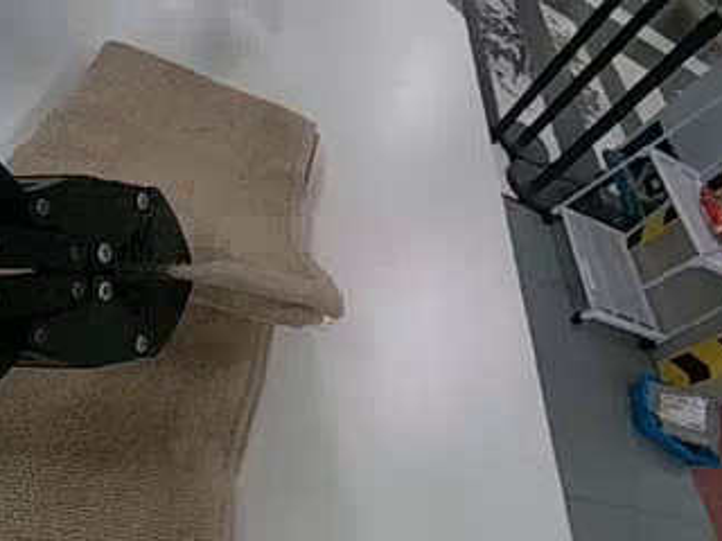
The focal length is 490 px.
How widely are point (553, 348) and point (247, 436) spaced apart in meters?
1.653

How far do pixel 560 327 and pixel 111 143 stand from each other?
69.67 inches

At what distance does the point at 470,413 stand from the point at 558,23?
4334 millimetres

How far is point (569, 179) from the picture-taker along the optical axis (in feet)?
7.953

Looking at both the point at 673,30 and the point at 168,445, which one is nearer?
the point at 168,445

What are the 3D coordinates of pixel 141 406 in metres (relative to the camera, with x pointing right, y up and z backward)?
(-0.110, -0.068, -0.243)

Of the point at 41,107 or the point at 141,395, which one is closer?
the point at 141,395

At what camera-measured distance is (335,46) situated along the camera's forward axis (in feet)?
1.768

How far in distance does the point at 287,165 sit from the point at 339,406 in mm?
177

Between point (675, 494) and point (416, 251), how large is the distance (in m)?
1.735

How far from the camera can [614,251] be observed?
2.129m

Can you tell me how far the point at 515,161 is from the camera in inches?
88.33

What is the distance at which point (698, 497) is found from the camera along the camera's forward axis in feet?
5.484

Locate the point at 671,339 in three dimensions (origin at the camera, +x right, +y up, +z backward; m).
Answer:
(1.220, -0.271, -1.931)

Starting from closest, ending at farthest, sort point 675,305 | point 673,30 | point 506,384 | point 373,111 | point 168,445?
point 168,445, point 506,384, point 373,111, point 675,305, point 673,30

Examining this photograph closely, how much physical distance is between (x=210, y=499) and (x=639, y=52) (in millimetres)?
5425

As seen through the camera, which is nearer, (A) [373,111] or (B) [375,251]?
(B) [375,251]

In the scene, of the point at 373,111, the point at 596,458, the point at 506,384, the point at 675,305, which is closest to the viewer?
the point at 506,384

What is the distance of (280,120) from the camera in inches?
15.08

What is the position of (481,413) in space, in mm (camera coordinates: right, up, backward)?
(88, -105, -358)

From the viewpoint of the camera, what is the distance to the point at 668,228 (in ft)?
6.881

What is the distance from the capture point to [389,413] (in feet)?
1.058

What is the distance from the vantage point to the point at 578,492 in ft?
4.689
